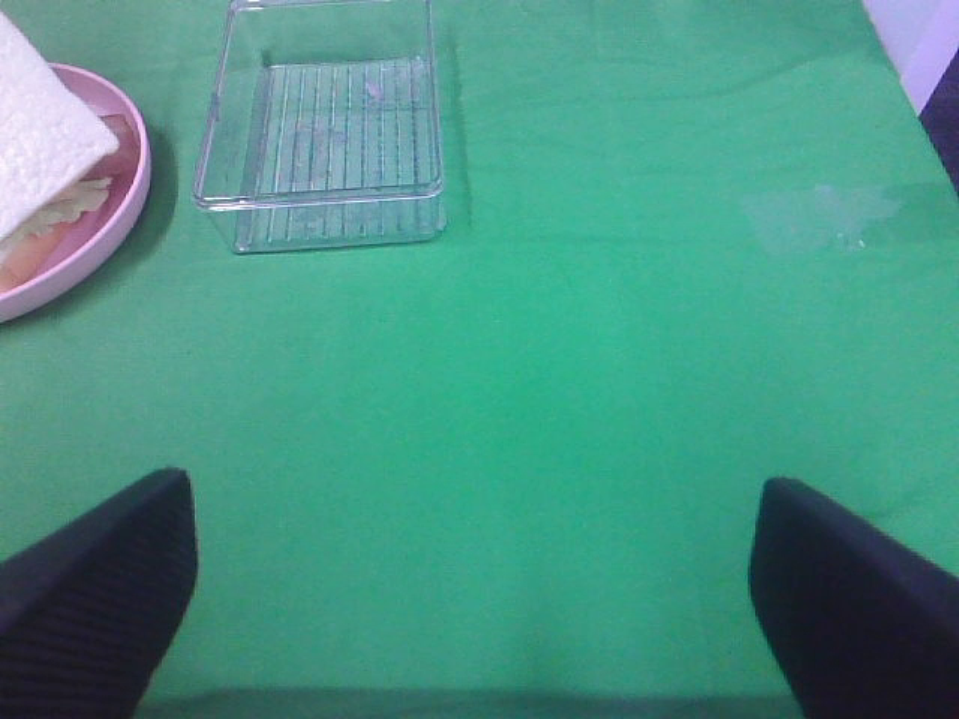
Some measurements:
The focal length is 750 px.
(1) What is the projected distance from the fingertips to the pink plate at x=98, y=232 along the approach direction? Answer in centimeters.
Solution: 29.4 cm
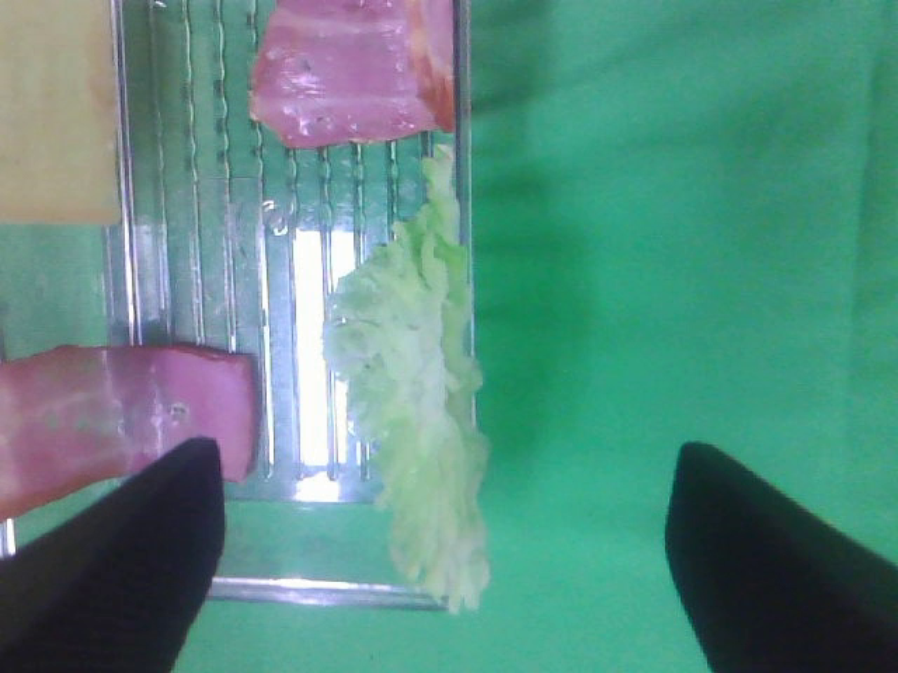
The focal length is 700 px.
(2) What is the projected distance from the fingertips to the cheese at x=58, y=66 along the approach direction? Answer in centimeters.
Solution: 11.9 cm
